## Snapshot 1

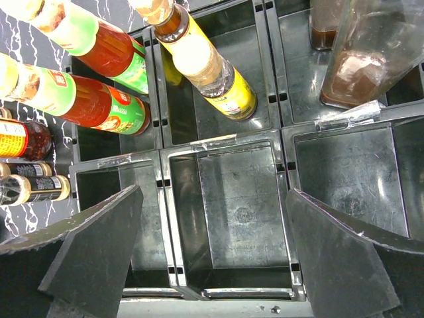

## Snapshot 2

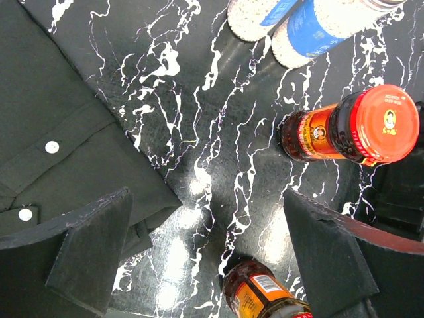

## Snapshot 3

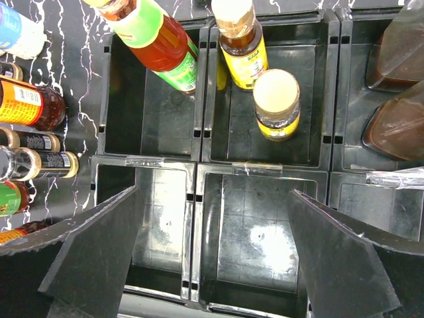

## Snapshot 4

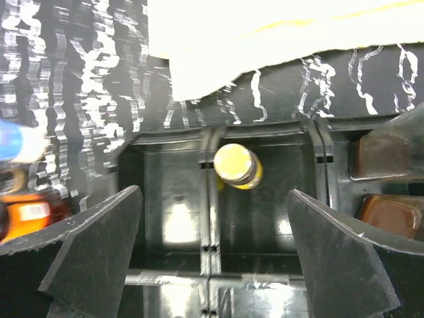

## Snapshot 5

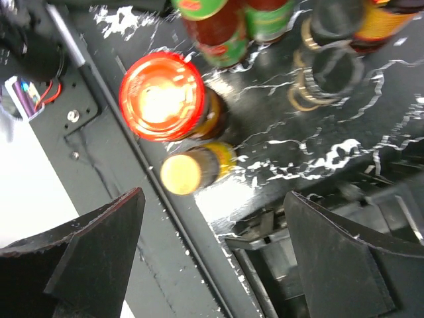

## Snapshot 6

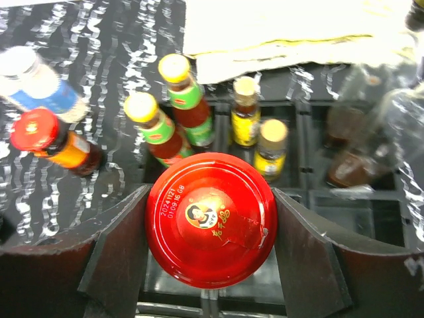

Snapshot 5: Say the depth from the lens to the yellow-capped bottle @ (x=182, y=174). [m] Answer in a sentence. Relative to the camera, the yellow-capped bottle @ (x=182, y=174) sits at a depth of 0.175 m.
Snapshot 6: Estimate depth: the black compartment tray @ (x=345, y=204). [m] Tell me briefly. The black compartment tray @ (x=345, y=204) sits 0.398 m from the camera.
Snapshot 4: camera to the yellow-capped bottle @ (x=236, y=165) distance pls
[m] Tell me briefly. The camera depth at the yellow-capped bottle @ (x=236, y=165) is 0.201 m.
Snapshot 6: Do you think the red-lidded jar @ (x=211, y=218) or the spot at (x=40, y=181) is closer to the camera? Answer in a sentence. In the comparison between the red-lidded jar @ (x=211, y=218) and the spot at (x=40, y=181), the closer to the camera is the red-lidded jar @ (x=211, y=218).
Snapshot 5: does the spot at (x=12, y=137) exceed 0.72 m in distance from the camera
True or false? False.
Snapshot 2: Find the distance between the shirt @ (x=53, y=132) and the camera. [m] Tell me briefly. The shirt @ (x=53, y=132) is at a depth of 0.244 m.
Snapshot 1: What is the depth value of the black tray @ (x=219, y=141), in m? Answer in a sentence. From the lens, the black tray @ (x=219, y=141) is about 0.245 m away.
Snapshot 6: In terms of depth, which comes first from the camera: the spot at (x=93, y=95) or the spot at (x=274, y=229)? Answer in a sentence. Comparing the spot at (x=93, y=95) with the spot at (x=274, y=229), the nearer to the camera is the spot at (x=274, y=229).
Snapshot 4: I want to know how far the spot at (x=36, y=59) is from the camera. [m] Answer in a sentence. The spot at (x=36, y=59) has a depth from the camera of 0.441 m.
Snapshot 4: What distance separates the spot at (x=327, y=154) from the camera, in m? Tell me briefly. The spot at (x=327, y=154) is at a depth of 0.261 m.
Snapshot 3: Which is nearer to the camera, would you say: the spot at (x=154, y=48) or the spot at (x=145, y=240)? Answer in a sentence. Of the two, the spot at (x=154, y=48) and the spot at (x=145, y=240), the one nearest the camera is the spot at (x=154, y=48).
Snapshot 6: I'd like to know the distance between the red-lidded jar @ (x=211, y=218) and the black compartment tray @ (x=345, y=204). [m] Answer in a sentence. The distance of the red-lidded jar @ (x=211, y=218) from the black compartment tray @ (x=345, y=204) is about 0.351 m.
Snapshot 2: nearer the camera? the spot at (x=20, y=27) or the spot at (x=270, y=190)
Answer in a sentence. Measured from the camera, the closer of the spot at (x=20, y=27) and the spot at (x=270, y=190) is the spot at (x=20, y=27).
